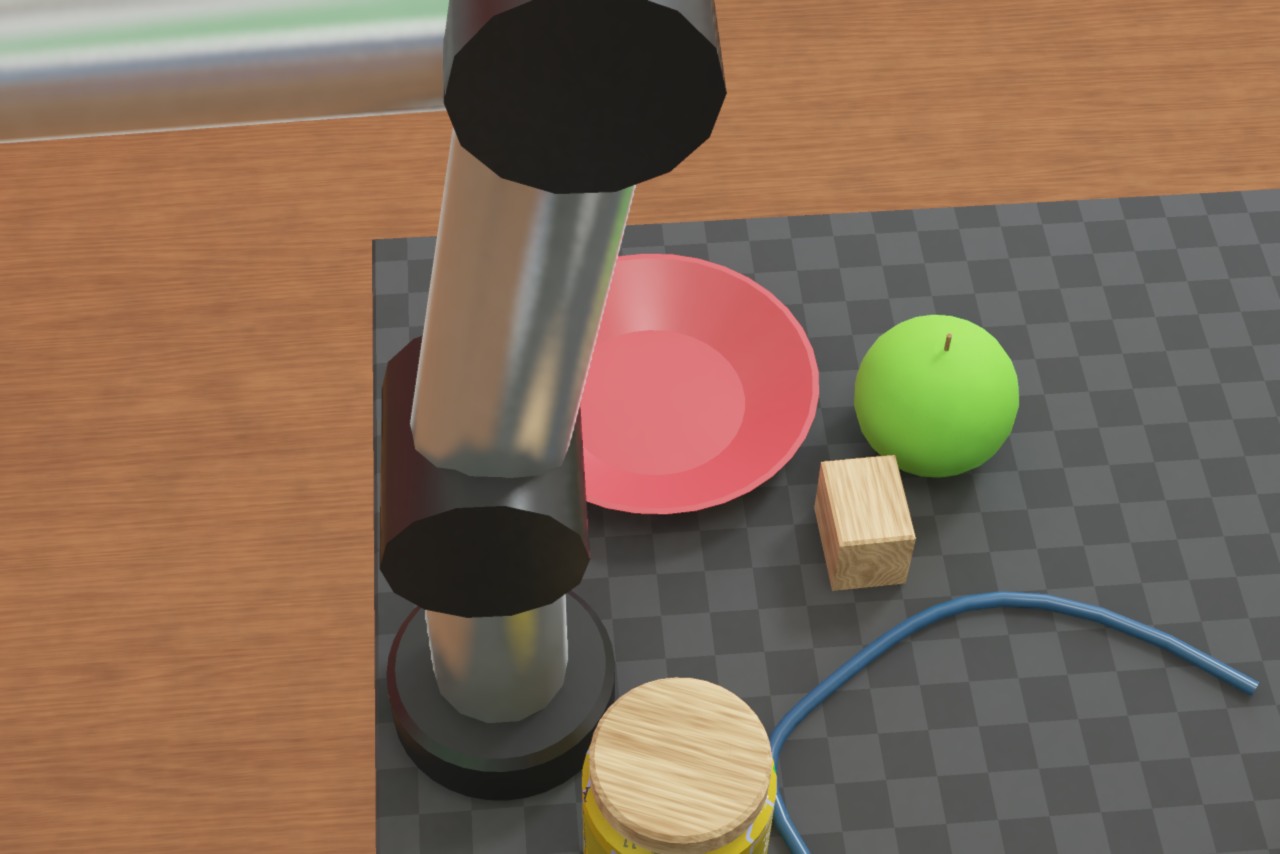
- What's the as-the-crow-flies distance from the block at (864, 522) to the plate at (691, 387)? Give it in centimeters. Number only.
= 13.2
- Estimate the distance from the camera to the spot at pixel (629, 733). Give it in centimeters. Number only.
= 72.8
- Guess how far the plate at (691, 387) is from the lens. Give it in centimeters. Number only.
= 95.9
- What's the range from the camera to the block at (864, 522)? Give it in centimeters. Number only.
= 87.0
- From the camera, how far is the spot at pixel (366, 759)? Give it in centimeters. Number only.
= 181.9
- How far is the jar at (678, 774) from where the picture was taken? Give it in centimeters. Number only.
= 71.9
